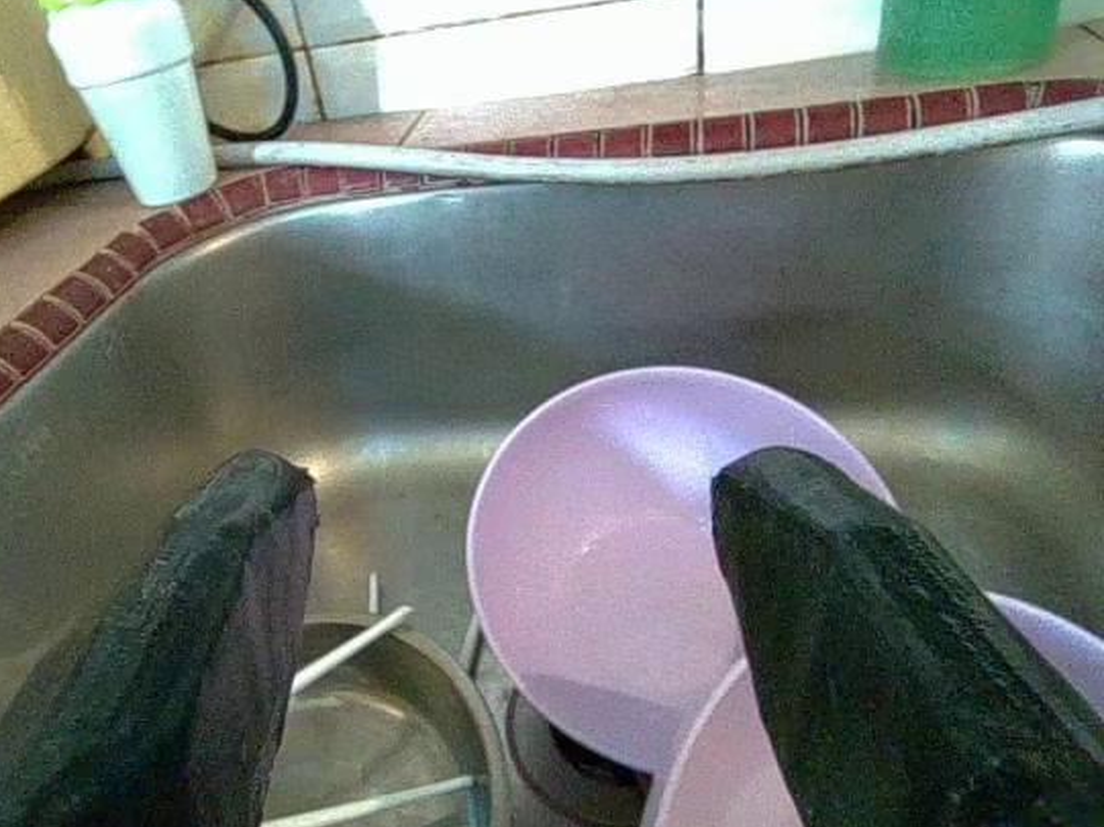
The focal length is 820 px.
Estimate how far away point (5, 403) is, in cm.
27.4
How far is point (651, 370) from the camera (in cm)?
30.5
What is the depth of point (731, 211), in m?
0.321
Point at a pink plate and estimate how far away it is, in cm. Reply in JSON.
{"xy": [598, 589], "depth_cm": 28.0}
